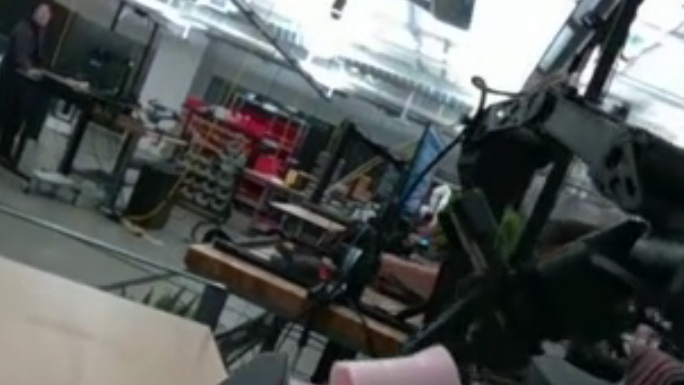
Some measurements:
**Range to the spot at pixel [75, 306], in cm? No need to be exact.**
49 centimetres

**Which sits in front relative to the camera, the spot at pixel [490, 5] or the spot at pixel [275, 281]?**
the spot at pixel [275, 281]

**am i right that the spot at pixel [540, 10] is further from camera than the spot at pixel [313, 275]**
yes

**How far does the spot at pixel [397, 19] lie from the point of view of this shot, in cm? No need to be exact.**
524 centimetres

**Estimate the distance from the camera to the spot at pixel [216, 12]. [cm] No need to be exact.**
539 centimetres

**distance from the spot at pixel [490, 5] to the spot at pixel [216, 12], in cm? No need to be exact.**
193 centimetres

